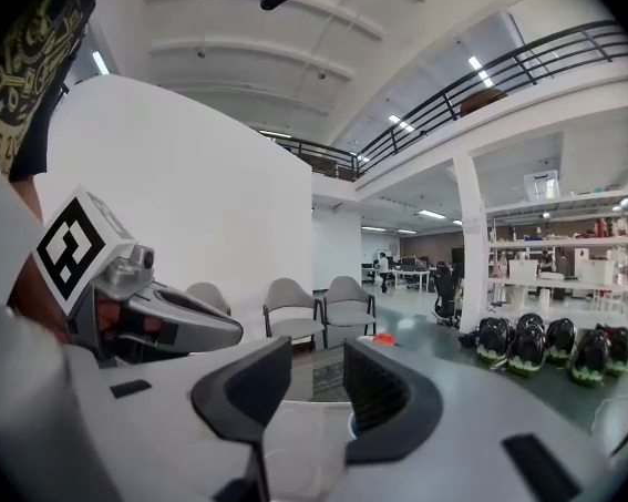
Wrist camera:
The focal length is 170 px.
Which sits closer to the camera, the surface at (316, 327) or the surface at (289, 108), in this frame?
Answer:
surface at (316, 327)
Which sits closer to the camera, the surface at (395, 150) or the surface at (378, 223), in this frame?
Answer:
surface at (395, 150)
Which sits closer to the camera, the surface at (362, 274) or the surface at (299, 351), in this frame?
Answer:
surface at (299, 351)
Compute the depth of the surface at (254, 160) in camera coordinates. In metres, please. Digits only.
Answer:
1.50
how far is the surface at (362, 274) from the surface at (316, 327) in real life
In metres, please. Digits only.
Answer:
4.45
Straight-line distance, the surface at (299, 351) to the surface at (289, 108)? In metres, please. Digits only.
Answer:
6.37
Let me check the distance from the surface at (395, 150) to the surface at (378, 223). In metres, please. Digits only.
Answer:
2.71
